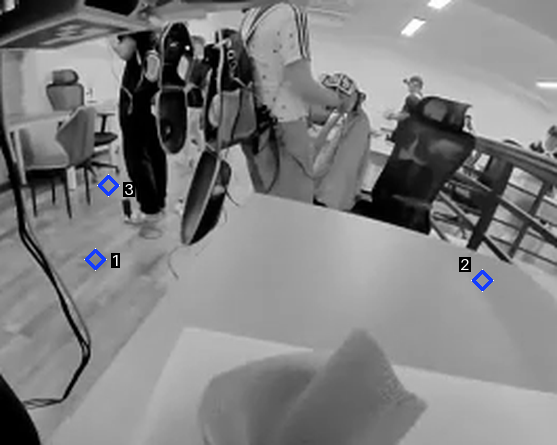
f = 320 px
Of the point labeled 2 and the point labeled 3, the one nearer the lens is the point labeled 2.
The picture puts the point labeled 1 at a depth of 1.78 m.
